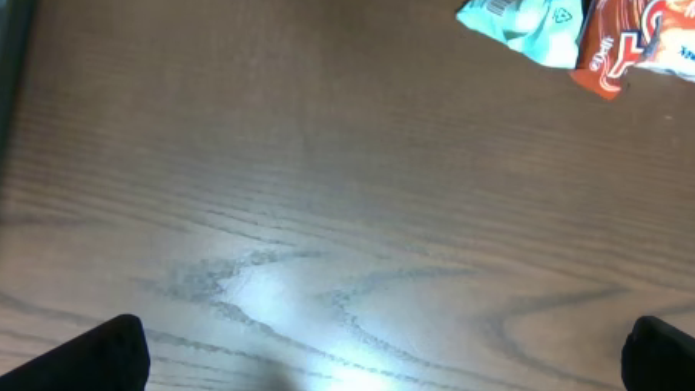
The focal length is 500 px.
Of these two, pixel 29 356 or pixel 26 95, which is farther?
pixel 29 356

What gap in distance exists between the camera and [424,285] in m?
0.35

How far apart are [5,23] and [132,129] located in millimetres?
88

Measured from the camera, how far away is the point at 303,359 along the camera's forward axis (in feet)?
1.19

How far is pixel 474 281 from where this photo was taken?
0.35 m

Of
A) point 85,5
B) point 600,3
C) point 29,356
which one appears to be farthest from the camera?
point 29,356

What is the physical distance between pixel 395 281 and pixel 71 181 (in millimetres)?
227

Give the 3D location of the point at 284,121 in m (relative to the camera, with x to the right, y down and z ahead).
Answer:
(-0.042, -0.050, 0.337)

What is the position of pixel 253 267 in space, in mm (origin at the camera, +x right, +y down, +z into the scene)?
(-63, 49, 351)

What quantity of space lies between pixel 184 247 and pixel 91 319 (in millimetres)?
81

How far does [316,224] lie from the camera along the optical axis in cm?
34.7

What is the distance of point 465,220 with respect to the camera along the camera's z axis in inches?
13.71

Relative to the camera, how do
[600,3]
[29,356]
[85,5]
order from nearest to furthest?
[600,3], [85,5], [29,356]

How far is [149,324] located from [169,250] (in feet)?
0.18

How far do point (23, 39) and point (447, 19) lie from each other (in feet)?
0.89

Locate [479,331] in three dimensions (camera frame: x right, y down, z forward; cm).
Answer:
(9.6, 9.9, 36.0)

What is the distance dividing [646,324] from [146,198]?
12.54 inches

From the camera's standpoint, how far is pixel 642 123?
339 millimetres

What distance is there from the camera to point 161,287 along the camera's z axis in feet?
1.16

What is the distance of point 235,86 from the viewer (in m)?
0.33

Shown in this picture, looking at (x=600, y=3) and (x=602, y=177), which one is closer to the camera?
(x=600, y=3)

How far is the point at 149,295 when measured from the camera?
353 millimetres
